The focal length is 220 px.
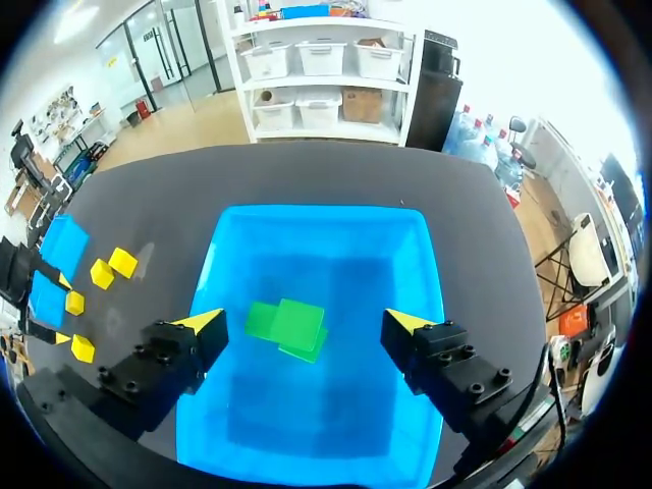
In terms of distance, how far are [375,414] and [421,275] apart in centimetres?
12.9

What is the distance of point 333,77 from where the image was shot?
1.002m

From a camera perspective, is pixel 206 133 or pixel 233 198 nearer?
pixel 233 198

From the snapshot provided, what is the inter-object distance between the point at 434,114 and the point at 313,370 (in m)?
1.571

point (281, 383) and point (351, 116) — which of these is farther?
point (351, 116)

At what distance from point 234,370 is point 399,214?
0.199 meters

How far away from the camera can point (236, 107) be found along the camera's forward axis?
208.1 cm

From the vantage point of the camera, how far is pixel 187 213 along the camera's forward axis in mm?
275

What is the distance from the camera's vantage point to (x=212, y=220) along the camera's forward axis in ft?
0.864

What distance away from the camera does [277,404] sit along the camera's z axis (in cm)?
14.5

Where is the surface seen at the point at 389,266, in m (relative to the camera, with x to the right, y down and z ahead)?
(0.076, 0.028, 0.205)

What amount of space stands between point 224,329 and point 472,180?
392mm

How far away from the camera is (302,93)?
1248 millimetres

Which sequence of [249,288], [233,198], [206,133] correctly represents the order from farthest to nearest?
[206,133], [233,198], [249,288]

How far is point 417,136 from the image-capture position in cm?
128.4

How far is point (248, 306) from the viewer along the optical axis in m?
0.191

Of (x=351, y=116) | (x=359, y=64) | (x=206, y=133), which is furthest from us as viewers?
(x=206, y=133)

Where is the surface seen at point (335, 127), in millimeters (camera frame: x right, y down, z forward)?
(153, -756, 1339)

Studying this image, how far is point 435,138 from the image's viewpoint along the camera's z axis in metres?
1.257

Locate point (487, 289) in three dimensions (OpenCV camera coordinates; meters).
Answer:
(0.206, 0.062, 0.188)

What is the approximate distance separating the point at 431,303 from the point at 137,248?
0.373m

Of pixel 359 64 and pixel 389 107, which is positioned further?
pixel 389 107

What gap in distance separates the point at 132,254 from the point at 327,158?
0.340 metres
